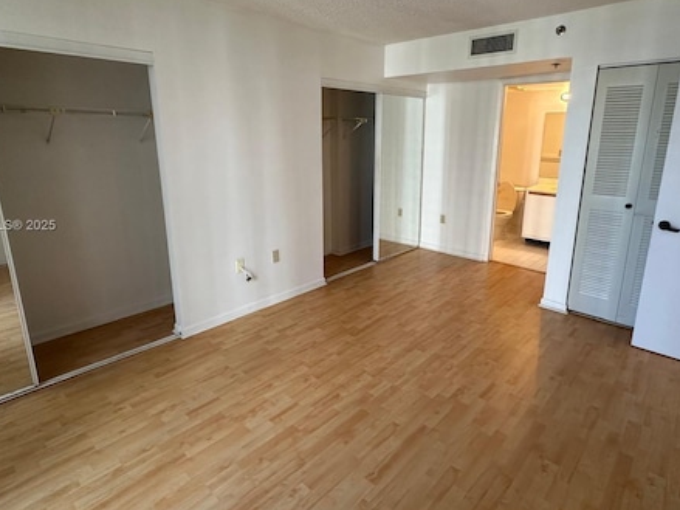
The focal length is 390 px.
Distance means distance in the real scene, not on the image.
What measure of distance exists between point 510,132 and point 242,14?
4.58 m

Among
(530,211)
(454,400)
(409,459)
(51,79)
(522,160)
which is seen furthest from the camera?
(522,160)

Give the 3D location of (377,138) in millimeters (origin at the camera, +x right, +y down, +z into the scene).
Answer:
(422, -1312, 4229)

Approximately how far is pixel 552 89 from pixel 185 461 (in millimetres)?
6685

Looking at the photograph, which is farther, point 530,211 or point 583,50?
point 530,211

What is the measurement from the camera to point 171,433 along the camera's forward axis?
212cm

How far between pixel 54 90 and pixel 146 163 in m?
0.78

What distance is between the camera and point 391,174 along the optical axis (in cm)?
520

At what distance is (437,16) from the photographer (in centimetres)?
294

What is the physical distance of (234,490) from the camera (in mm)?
1789

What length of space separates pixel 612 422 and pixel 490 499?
0.93 metres

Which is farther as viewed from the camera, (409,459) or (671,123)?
(671,123)

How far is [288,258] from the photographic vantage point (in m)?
3.66

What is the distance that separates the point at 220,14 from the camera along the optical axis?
106 inches

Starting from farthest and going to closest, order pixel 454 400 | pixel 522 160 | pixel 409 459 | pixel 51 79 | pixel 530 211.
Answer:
pixel 522 160 > pixel 530 211 > pixel 51 79 > pixel 454 400 > pixel 409 459

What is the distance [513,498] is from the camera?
5.59 ft

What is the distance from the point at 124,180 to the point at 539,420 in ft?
11.1

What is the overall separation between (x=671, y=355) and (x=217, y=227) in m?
3.39

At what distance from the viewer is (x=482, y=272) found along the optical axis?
4.33 metres

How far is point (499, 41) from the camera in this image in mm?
3176

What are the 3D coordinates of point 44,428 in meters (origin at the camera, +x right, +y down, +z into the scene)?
(-1.55, 0.89, 2.18)

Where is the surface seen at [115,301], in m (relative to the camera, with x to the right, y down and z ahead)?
(-1.88, 0.37, 3.39)

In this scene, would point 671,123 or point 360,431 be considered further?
point 671,123
